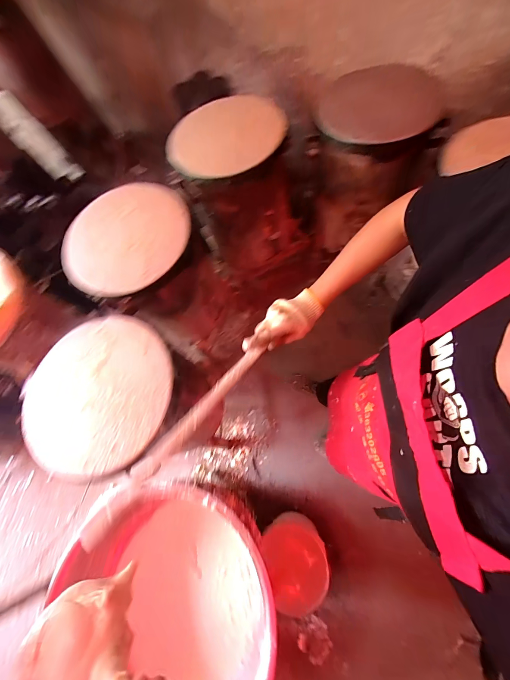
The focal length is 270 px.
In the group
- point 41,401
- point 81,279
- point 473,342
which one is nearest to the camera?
point 473,342

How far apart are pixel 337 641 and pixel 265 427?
0.864 metres

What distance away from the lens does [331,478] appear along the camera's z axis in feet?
4.392

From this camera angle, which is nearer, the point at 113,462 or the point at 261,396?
the point at 113,462

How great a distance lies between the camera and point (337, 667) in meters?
1.079

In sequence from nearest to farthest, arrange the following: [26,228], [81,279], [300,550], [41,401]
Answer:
[41,401] → [81,279] → [300,550] → [26,228]

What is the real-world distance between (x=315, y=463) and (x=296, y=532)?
369 millimetres

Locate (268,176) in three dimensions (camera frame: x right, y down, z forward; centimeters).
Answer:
(4.6, -57.5, 95.9)

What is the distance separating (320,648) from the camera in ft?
3.612

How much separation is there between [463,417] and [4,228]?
1.825 meters

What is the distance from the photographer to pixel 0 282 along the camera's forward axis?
0.778m

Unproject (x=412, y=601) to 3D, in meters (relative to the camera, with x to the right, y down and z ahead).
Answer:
(0.635, 1.058, 1.104)

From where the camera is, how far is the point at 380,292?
1.540 metres

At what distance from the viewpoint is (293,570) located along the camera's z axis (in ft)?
3.343

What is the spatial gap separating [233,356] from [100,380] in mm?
958

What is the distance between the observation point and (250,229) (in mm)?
1098

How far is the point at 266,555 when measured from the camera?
40.01 inches

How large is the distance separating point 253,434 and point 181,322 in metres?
0.707

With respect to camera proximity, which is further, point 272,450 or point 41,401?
point 272,450

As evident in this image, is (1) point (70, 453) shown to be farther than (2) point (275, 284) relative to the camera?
No

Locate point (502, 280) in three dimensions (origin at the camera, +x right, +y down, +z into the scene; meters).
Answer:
(0.197, -0.047, 0.217)

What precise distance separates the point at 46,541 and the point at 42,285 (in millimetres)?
1259

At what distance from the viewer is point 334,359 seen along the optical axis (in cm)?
151.3
